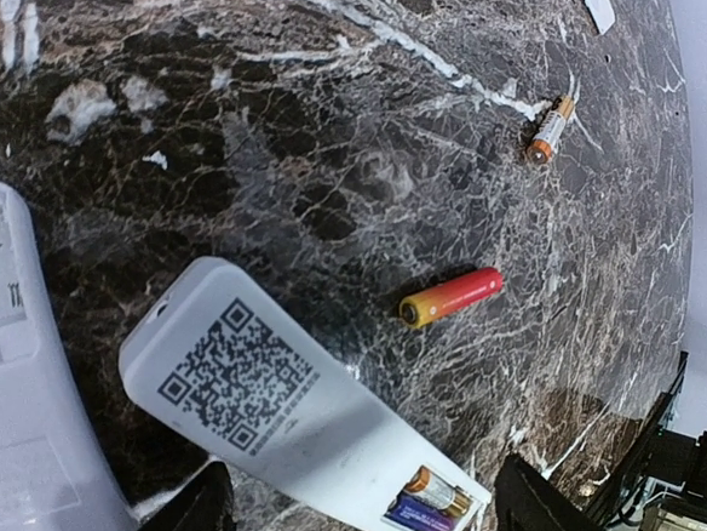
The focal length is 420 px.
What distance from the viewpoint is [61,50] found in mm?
69

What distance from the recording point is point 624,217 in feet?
0.80

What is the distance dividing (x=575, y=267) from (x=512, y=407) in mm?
83

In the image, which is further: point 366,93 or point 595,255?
point 595,255

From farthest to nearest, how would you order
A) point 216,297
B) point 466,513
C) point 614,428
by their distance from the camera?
point 614,428 → point 466,513 → point 216,297

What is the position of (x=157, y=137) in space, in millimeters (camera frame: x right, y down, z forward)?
(-45, -29, 86)

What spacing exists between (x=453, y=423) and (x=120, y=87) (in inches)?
6.35

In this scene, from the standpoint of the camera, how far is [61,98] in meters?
0.07

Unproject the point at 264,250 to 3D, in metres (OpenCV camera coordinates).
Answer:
(-0.023, -0.004, 0.105)

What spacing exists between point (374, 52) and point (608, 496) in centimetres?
47.2

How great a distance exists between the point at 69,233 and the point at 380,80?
9.6 cm

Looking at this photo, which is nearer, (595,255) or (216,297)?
(216,297)

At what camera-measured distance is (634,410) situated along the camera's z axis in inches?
13.20

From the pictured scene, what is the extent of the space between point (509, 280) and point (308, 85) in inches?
4.47

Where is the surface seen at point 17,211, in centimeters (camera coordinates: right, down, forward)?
(-6.4, -1.0, 6.1)

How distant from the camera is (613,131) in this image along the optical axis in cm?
22.4

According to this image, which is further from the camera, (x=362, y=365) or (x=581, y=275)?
(x=581, y=275)

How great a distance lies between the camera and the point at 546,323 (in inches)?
7.52

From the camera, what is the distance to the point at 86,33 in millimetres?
72

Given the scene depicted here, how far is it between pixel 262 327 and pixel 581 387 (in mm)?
232

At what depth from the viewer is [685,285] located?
0.42m

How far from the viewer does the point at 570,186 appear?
192 millimetres

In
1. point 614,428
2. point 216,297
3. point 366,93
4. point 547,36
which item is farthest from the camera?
point 614,428
